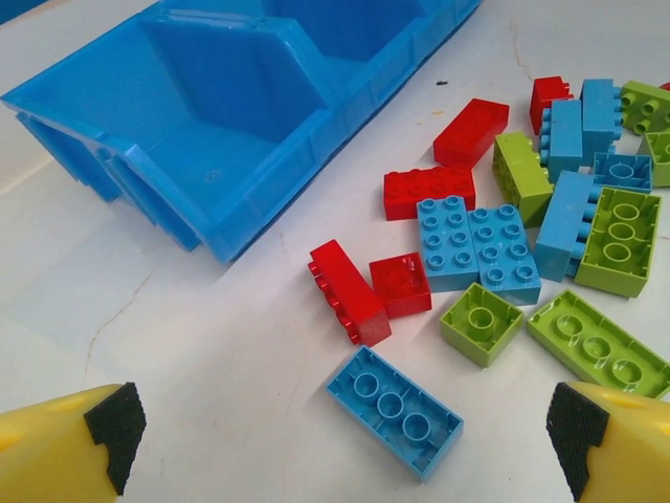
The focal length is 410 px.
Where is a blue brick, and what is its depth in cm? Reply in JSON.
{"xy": [412, 424], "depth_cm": 19.8}
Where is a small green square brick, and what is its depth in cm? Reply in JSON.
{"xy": [483, 322], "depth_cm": 22.8}
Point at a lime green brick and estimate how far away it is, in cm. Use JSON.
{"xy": [519, 175], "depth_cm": 26.4}
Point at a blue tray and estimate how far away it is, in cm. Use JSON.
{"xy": [171, 119], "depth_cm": 44.3}
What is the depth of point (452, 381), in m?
0.224
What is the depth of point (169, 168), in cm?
41.3
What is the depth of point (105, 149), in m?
0.256
